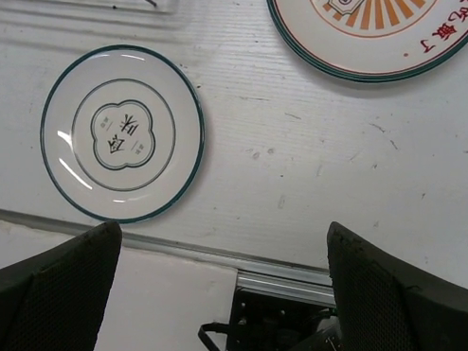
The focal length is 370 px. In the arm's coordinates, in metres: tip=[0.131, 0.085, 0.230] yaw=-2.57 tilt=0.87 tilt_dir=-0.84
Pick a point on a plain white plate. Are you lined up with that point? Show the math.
Plain white plate: pixel (122, 131)
Spot straight below the gripper: (274, 197)
Offset right in the image ≈ -0.159 m
Offset up in the image ≈ 0.068 m
Image right, in the arm's axes = (cos(yaw), sin(yaw)) = (cos(-2.57), sin(-2.57)) = (-0.841, -0.541)
Image up, in the arm's axes = (-sin(yaw), cos(yaw)) = (0.541, -0.841)
Move = offset right * image right + offset up * image up = -0.159 * (-0.841, -0.541) + 0.068 * (0.541, -0.841) = (0.171, 0.029) m
Goal = tip + move = (0.131, 0.085) + (0.171, 0.029) = (0.302, 0.114) m
Length of the move = sqrt(0.171^2 + 0.029^2) = 0.173 m
Lined up (within 0.02 m)? 0.173 >= 0.02, so no
